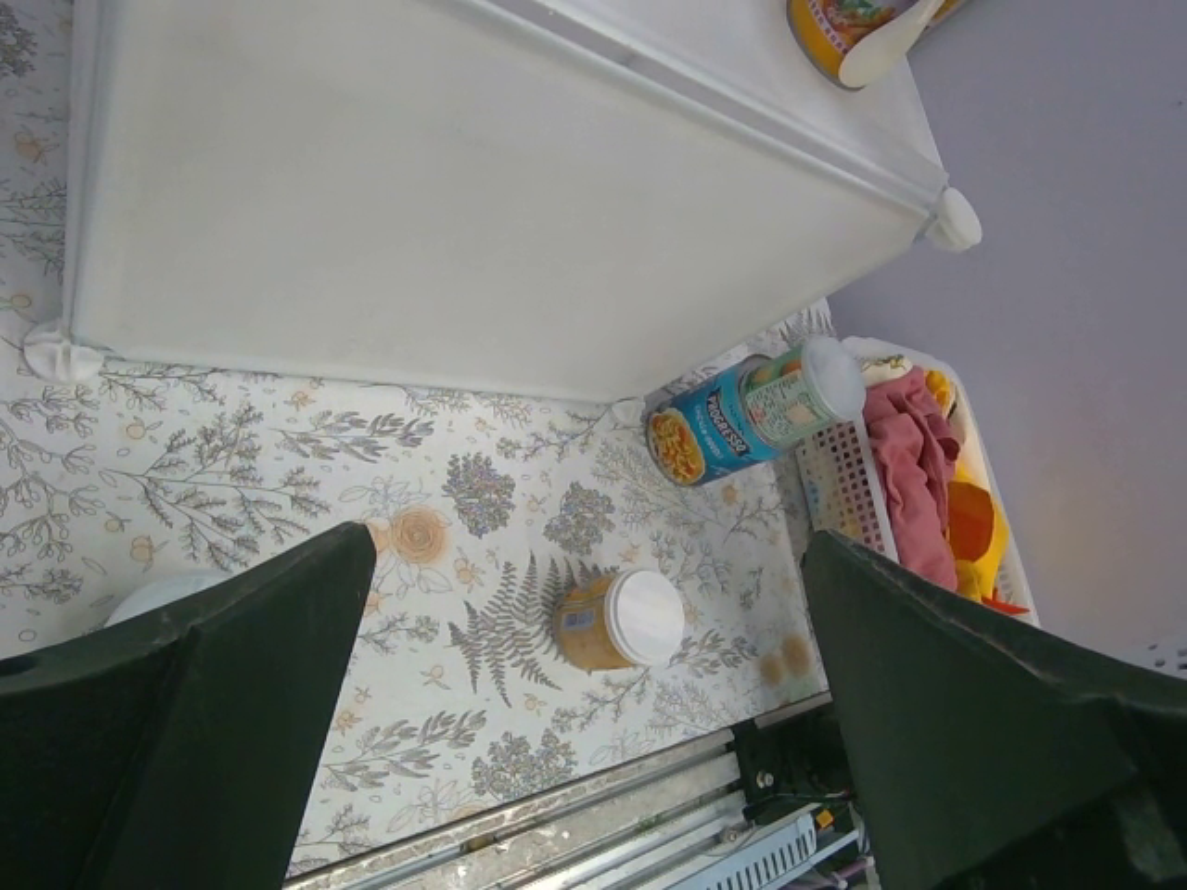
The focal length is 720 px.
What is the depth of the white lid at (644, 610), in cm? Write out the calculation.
Physical span: about 6.3 cm
Edges: (644, 570), (644, 664)
Apparent span = 664 - 570 = 94 px
Distance = focal length * physical span / apparent span = 720 * 6.3 / 94 = 48.3 cm
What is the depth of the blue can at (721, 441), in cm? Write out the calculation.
Physical span: about 7.7 cm
Edges: (701, 385), (733, 472)
Apparent span = sqrt((733 - 701)^2 + (472 - 385)^2) = 93 px
Distance = focal length * physical span / apparent span = 720 * 7.7 / 93 = 59.6 cm
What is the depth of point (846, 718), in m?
0.127
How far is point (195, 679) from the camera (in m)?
0.086
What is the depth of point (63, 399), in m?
0.385
